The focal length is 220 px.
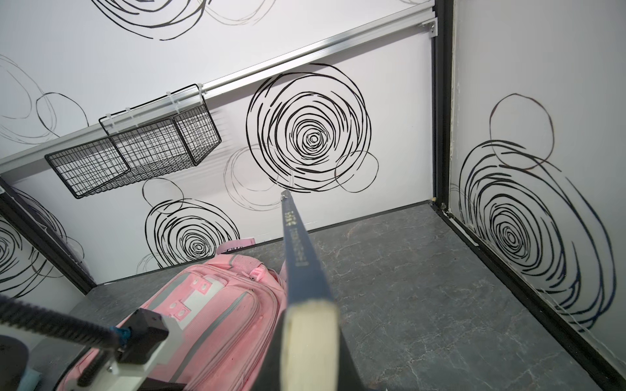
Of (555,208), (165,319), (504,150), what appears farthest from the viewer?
(504,150)

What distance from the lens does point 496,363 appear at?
0.291 m

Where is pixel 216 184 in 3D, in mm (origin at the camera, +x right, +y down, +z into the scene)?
(-264, -25, 643)

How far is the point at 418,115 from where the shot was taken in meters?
0.546

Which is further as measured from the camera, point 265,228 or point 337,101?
point 265,228

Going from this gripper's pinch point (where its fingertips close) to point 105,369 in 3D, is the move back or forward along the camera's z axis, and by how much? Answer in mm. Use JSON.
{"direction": "forward", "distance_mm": 116}

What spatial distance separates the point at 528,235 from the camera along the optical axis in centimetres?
37.7

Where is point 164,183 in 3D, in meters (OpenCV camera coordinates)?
(-0.419, -0.029, 0.646)

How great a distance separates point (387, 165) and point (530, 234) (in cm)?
31.3

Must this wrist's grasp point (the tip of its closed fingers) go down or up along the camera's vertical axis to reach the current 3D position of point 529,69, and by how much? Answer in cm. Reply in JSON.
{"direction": "up", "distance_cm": 21.6}

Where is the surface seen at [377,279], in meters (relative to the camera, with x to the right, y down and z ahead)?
(0.147, 0.164, 0.450)

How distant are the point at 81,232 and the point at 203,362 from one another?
0.724 m

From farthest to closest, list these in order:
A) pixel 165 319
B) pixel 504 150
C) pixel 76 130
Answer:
pixel 76 130
pixel 504 150
pixel 165 319

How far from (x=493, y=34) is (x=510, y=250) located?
368 mm

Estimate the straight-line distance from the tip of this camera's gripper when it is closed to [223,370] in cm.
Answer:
29.3

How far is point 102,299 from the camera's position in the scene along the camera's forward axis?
2.204ft

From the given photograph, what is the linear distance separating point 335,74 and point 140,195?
0.647 meters

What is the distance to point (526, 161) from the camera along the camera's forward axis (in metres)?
0.350

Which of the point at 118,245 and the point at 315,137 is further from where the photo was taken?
the point at 118,245

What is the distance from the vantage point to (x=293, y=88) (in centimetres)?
52.4

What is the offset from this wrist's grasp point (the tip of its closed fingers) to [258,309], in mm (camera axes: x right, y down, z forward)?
(-79, 132, 275)

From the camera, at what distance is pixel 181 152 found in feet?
1.904

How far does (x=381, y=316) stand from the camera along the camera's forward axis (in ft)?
1.263

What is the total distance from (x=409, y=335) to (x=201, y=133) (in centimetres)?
57.7

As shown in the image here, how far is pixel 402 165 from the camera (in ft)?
1.970

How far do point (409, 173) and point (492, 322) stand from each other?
0.366m

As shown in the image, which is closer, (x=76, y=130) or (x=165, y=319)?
(x=165, y=319)
